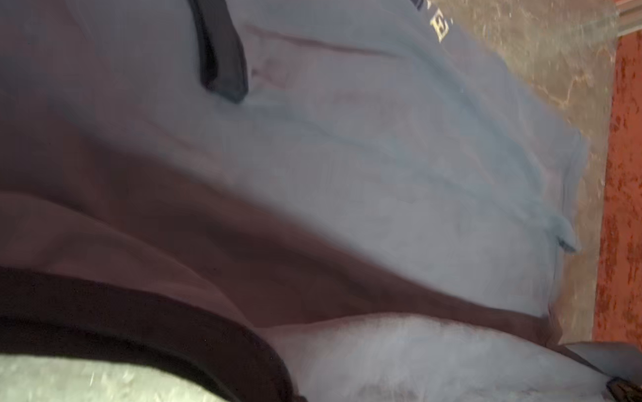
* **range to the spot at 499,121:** 13.4 inches.
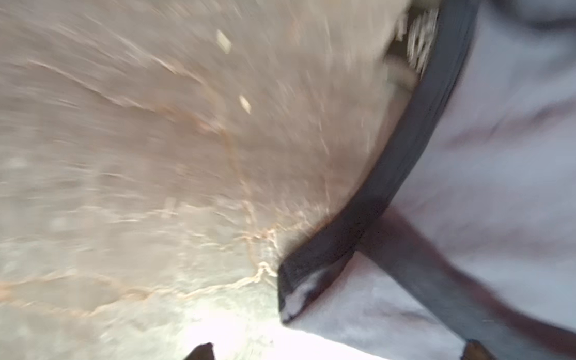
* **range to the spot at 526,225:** 5.9 inches.
